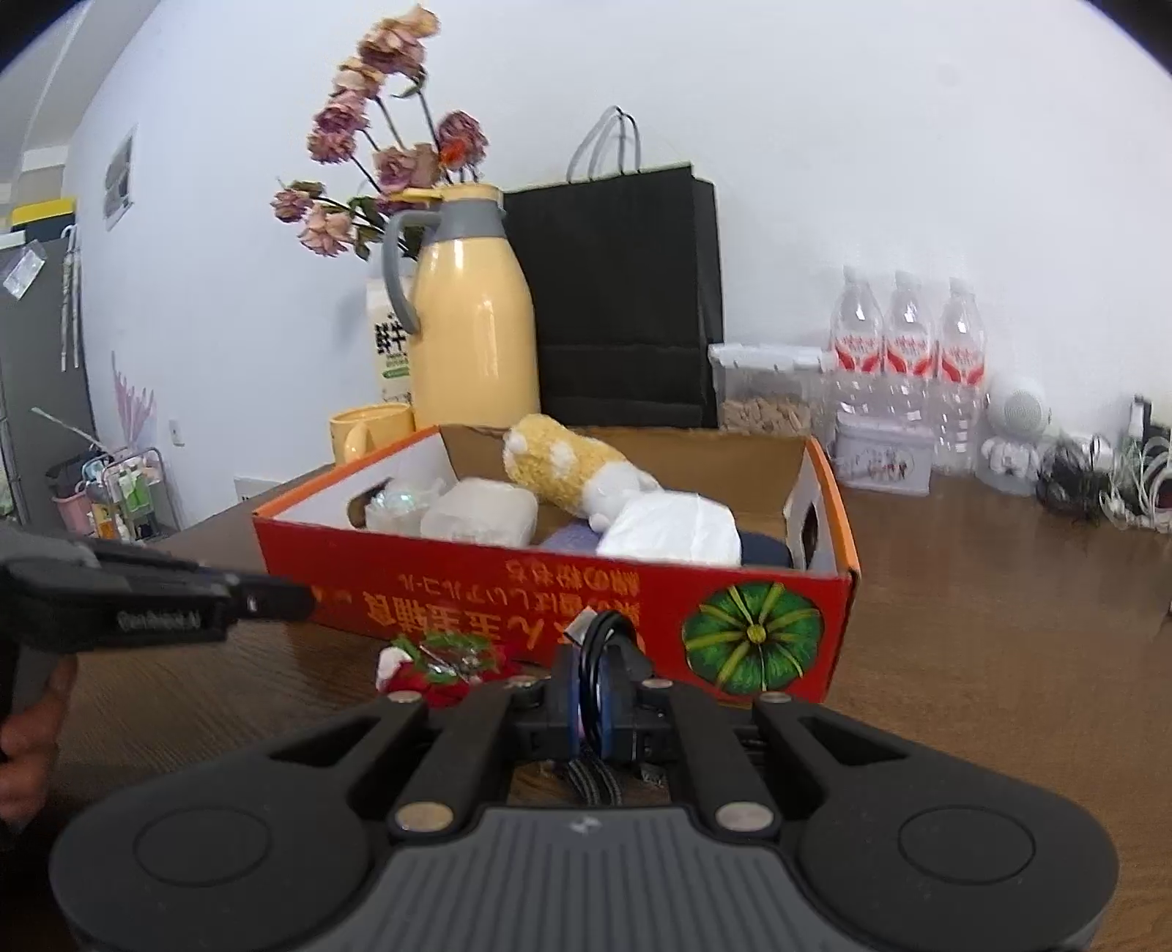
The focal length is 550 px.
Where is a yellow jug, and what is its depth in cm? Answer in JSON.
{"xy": [466, 318], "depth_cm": 49.3}
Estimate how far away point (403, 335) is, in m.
0.628
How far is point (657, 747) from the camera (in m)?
0.090
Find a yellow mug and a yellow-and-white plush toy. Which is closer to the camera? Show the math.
Yellow mug: at (360, 431), depth ≈ 50.7 cm
Yellow-and-white plush toy: at (579, 474), depth ≈ 38.5 cm
Compare the depths: 38.5 < 50.7
Answer: yellow-and-white plush toy
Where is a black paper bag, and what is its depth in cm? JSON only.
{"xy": [620, 255], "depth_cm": 53.7}
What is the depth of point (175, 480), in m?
1.440
